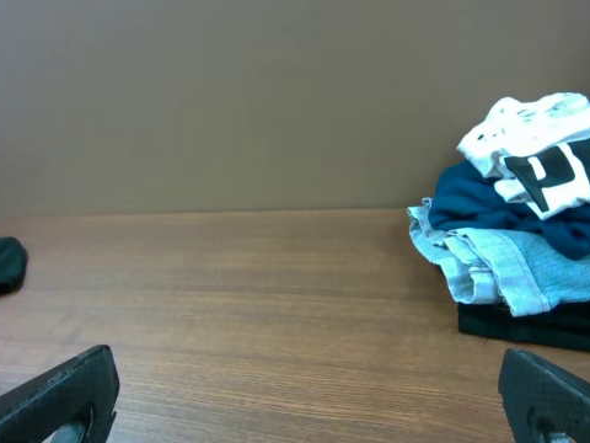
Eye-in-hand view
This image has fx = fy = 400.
What's the depth of point (1, 224) in this frame? I need it in cm. Format: JSON
=> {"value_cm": 80.6}
Quick check: how far is point (409, 128) from point (64, 243)? I need it in cm. Format: JSON
=> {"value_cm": 58.0}
How far do you reckon point (35, 252) is from point (1, 224)? I need it in cm. Format: JSON
=> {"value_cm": 22.0}
Estimate, in the real 3D scene, the distance from point (178, 377) to point (157, 238). I need it in cm. Format: JSON
=> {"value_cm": 32.1}
